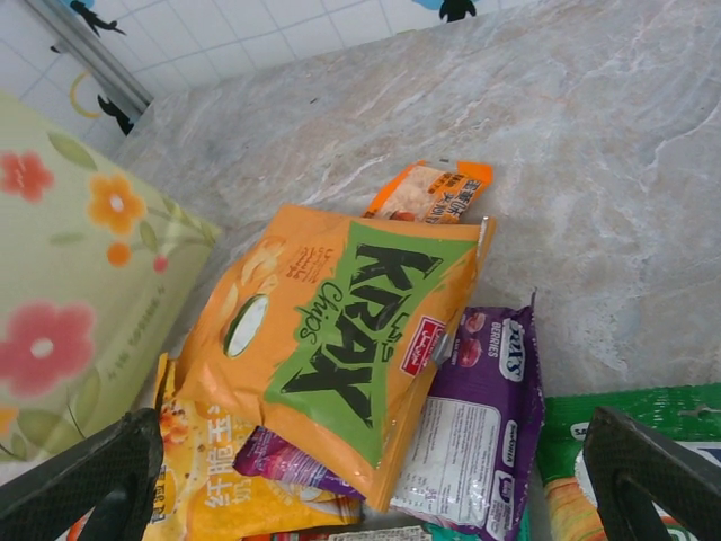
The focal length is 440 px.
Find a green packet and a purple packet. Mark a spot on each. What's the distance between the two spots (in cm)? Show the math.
Green packet: at (684, 414), depth ~ 19.4 cm
Purple packet: at (469, 461), depth ~ 21.1 cm
Gap across the image ~ 9.6 cm
Depth gap = 21.1 - 19.4 = 1.7 cm
Distance = sqrt(gap across the image**2 + depth gap**2) = sqrt(9.6**2 + 1.7**2) = 9.7 cm
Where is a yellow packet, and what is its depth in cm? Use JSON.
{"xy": [206, 502], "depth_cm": 25.8}
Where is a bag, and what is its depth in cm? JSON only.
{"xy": [313, 338], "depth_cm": 24.4}
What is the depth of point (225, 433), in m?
0.279
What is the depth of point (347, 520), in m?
0.240
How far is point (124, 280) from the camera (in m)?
0.297
